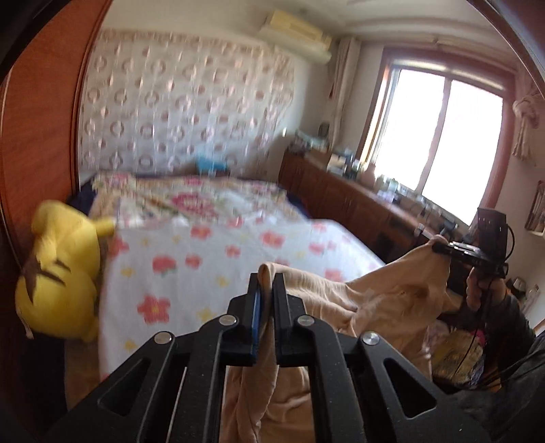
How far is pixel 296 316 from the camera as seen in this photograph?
0.259 ft

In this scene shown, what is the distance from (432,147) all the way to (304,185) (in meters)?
1.325

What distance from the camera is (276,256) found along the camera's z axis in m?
0.458

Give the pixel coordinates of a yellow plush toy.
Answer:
(57,272)

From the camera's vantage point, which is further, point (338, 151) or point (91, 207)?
point (338, 151)

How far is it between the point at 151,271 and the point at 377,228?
1495 mm

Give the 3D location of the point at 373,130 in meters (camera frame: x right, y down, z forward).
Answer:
(1.082, -1.003, 1.760)

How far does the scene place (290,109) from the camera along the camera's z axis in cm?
204.1

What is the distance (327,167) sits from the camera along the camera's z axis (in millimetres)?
1838

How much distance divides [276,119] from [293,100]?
0.305 metres

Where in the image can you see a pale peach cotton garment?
[385, 296]

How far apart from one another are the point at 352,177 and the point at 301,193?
540 mm

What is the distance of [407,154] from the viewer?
1544 mm

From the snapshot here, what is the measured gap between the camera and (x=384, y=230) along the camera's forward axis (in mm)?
1360

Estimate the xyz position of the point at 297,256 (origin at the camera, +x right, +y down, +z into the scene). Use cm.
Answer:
(7.0, 6.1, 47.9)

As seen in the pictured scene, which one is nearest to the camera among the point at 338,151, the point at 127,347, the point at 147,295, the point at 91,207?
the point at 127,347

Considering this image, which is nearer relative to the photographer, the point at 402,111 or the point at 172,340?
the point at 172,340

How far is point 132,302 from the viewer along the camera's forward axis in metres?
0.258

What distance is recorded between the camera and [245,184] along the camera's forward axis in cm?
157.4
